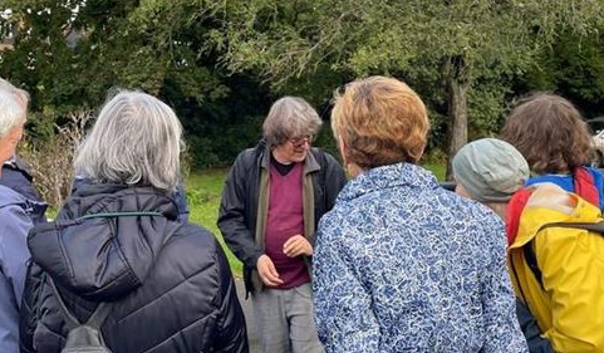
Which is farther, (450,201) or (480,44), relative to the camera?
(480,44)

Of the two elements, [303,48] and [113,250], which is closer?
[113,250]

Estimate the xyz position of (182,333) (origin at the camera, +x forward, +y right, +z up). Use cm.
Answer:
(225, -31, -41)

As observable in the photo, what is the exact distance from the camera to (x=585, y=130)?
3.11m

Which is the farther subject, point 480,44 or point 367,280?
point 480,44

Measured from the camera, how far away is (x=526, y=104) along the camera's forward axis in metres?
3.11

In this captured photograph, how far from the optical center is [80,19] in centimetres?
2594

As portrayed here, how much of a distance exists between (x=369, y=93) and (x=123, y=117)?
68cm

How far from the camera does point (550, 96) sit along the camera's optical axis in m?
3.18

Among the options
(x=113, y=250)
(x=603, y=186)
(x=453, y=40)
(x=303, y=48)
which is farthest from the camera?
(x=303, y=48)

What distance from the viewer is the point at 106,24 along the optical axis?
26.3m

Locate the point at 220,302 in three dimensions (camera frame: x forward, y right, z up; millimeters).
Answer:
(2306, -217, -332)

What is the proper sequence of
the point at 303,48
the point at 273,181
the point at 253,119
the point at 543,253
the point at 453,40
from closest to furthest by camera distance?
the point at 543,253
the point at 273,181
the point at 453,40
the point at 303,48
the point at 253,119

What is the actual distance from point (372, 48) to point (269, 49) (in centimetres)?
290

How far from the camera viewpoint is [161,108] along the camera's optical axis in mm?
2407

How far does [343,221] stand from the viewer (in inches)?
90.9

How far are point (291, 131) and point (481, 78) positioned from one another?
17.8 meters

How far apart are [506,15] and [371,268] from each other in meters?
14.0

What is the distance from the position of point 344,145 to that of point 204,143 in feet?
88.9

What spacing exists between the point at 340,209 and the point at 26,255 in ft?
2.88

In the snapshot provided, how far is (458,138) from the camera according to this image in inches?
729

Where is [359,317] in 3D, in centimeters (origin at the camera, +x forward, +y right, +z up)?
(223, 14, -35)

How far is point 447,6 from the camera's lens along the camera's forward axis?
15.9 m
